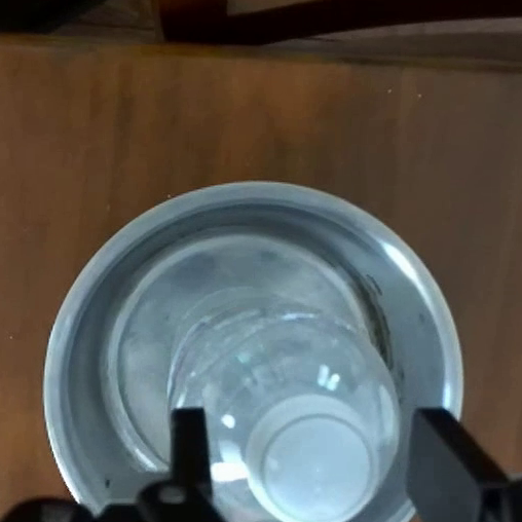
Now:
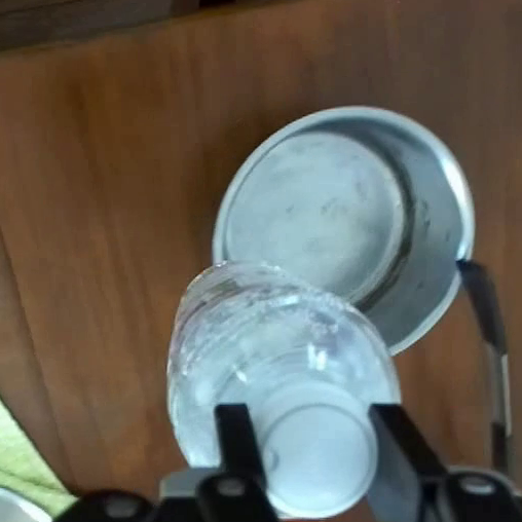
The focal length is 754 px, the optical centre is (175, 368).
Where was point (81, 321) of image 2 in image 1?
out of view
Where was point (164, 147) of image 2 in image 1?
[58, 206]
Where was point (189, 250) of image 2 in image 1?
hidden
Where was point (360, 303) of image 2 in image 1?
hidden
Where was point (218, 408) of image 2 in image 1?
moved
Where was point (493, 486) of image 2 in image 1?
on the gripper
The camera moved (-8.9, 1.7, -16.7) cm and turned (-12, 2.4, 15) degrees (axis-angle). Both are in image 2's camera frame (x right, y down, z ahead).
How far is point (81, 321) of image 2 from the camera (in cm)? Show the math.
Same point in image 1: out of view, so can't triangulate
Estimated depth ≈ 53.2 cm
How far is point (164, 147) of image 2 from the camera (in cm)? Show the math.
Same point in image 1: (58, 206)
Lens distortion: small
Corrected for the turn = (58, 206) rotated by (12, -2.4, -15) degrees = (-46, 74)
Disparity in x = -46 − 164 = -210 px
Pixels from centre = -46 − 175 = -221 px
Depth = (focal length × move right − pixels from centre × move ahead) ÷ disparity = (754 × (-8.9) − (-221) × (-16.7)) ÷ (-210) = (-6710.6 − 3690.7) ÷ (-210) = -10401.3 ÷ (-210) = 49.5 cm
